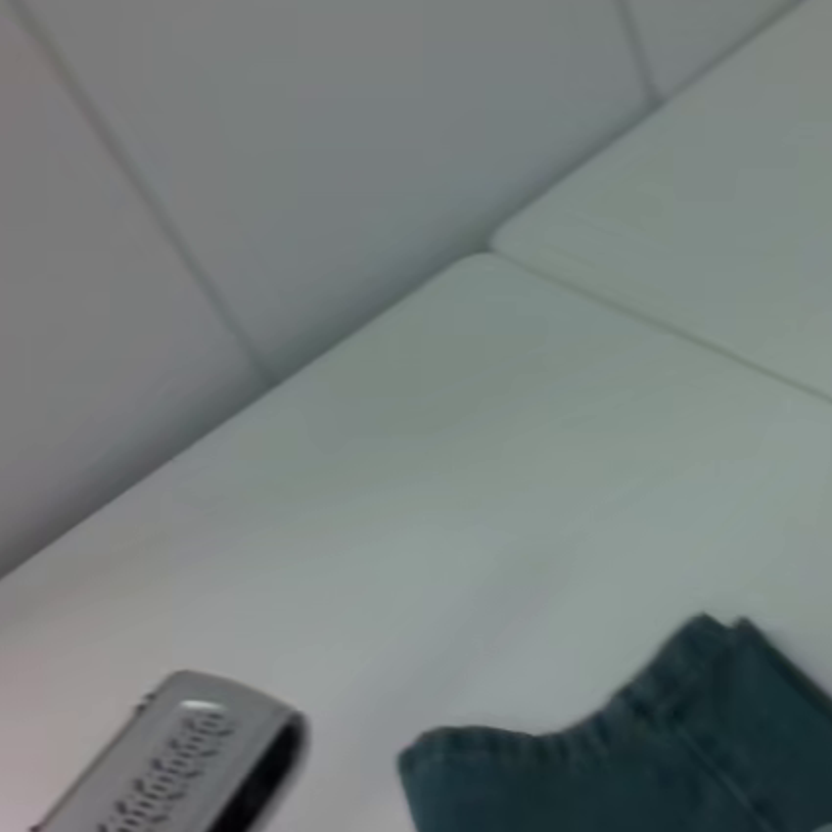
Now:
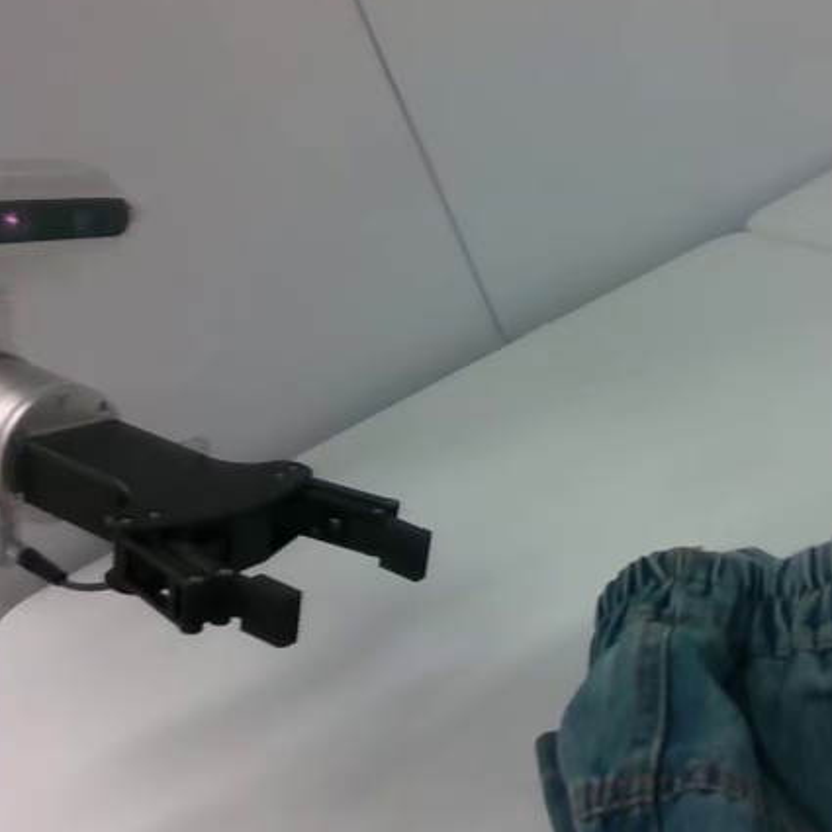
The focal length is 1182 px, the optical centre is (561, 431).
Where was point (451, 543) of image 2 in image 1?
[240, 664]
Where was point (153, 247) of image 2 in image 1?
out of view
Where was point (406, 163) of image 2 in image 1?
[134, 224]
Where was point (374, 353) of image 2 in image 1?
[125, 415]
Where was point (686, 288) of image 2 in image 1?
[442, 326]
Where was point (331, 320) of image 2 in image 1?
[74, 390]
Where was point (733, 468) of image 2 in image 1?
[508, 579]
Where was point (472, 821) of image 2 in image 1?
out of view
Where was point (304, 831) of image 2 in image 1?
out of view
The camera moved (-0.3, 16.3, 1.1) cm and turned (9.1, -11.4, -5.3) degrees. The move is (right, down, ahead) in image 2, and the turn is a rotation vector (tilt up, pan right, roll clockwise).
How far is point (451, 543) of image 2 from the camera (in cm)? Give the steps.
Same point in image 1: (240, 664)
Lens distortion: small
Corrected for the turn = (240, 664) rotated by (-9.1, 11.4, 5.3) degrees = (446, 834)
Disparity in y = 834 - 543 = 291 px
Pixels from centre = 834 - 431 = 403 px
Depth = (focal length * move down - pixels from centre * move ahead) / disparity = (1182 * 16.3 - 403 * 1.1) / 291 = (19266.6 - 443.3) / 291 = 18823.3 / 291 = 64.7 cm
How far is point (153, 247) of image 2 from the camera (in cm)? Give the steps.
Same point in image 1: out of view, so can't triangulate
Depth by eye ≈ 79.1 cm
